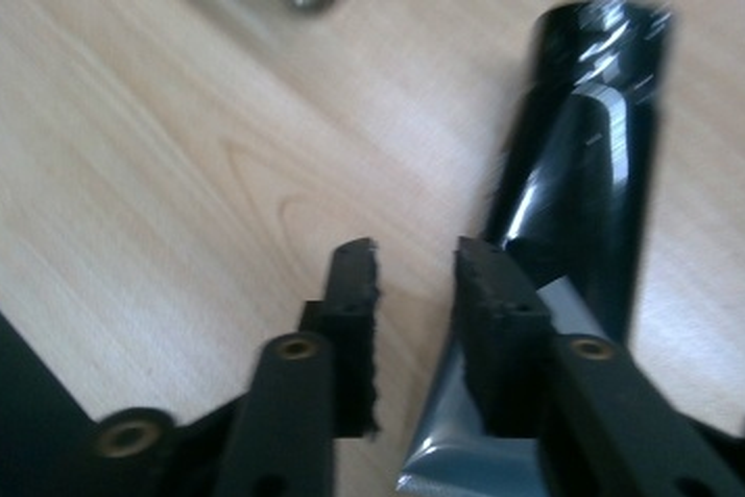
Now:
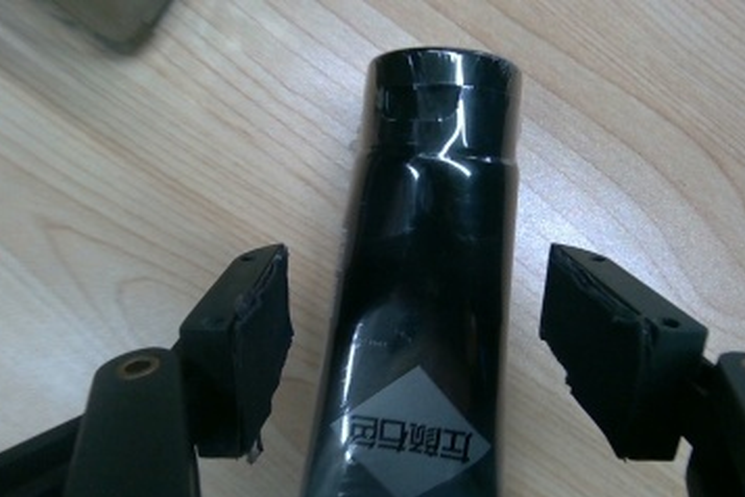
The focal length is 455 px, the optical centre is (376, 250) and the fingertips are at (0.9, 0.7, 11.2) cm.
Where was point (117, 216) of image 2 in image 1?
[287, 144]
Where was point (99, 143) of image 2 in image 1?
[283, 80]
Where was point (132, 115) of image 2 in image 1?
[311, 61]
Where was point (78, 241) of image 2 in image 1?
[252, 162]
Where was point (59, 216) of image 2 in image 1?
[239, 140]
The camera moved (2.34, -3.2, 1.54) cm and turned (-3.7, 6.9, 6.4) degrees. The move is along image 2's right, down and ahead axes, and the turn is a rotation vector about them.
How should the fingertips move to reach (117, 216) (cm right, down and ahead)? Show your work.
In image 1: (287, 144)
Lens distortion: small
With the camera's turn undone = (287, 144) rotated by (3.7, -6.9, -6.4) degrees = (213, 123)
Shift in x = 213 - 117 = 96 px
Pixels from centre = 213 - 376 = -163 px
Depth = (focal length * move right - pixels from centre * move ahead) / shift = (455 * 2.34 - (-163) * 1.54) / 96 = (1064.7 - (-251.02)) / 96 = 1315.72 / 96 = 13.7 cm
Right of the camera = (x - centre x) * depth / focal length = (117 - 376) * 13.7 / 455 = -7.8 cm
Down from the camera = (y - centre y) * depth / focal length = (216 - 250) * 13.7 / 455 = -1.0 cm
From the fingertips = (right, down, depth) - fingertips = (-7.8, -1.0, 13.7) - (0.9, 0.7, 11.2) = (-8.7, -1.7, 2.5) cm
Between the fingers? no
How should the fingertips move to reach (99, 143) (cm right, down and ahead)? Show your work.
In image 1: (283, 80)
Lens distortion: small
With the camera's turn undone = (283, 80) rotated by (3.7, -6.9, -6.4) degrees = (199, 54)
Shift in x = 199 - 99 = 100 px
Pixels from centre = 199 - 376 = -177 px
Depth = (focal length * move right - pixels from centre * move ahead) / shift = (455 * 2.34 - (-177) * 1.54) / 100 = (1064.7 - (-272.58)) / 100 = 1337.28 / 100 = 13.4 cm
Right of the camera = (x - centre x) * depth / focal length = (99 - 376) * 13.4 / 455 = -8.2 cm
Down from the camera = (y - centre y) * depth / focal length = (143 - 250) * 13.4 / 455 = -3.2 cm
From the fingertips = (right, down, depth) - fingertips = (-8.2, -3.2, 13.4) - (0.9, 0.7, 11.2) = (-9.1, -3.9, 2.2) cm
Between the fingers? no
